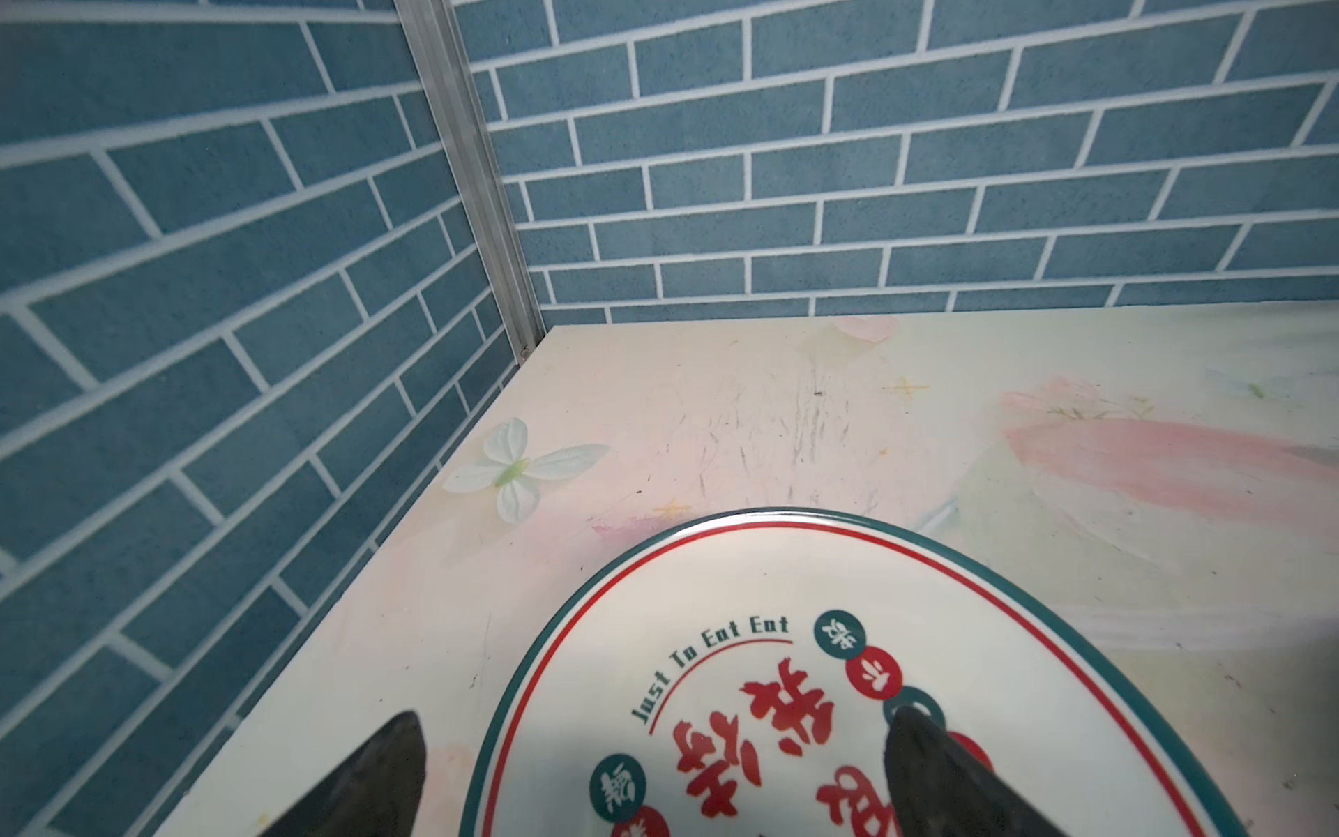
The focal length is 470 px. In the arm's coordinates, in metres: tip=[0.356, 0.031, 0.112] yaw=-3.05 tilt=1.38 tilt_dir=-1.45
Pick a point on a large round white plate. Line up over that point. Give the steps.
Large round white plate: at (704, 692)
Going straight down, the gripper lands: below the picture
Gap right in the picture ~ 0.013 m
Gap up in the picture ~ 0.044 m
Picture right, in the arm's axes = (cos(yaw), sin(yaw)) = (cos(-3.05), sin(-3.05)) = (-0.996, -0.091)
Picture up, in the arm's axes = (-sin(yaw), cos(yaw)) = (0.091, -0.996)
Move = gap right * picture right + gap up * picture up = 0.013 * (-0.996, -0.091) + 0.044 * (0.091, -0.996) = (-0.009, -0.045) m
New position = tip + move = (0.356, 0.031) + (-0.009, -0.045) = (0.347, -0.014) m
Distance to move = sqrt((-0.009)**2 + (-0.045)**2) = 0.046 m
Lined up before moving (within 0.02 m)? 0.046 >= 0.02, so no
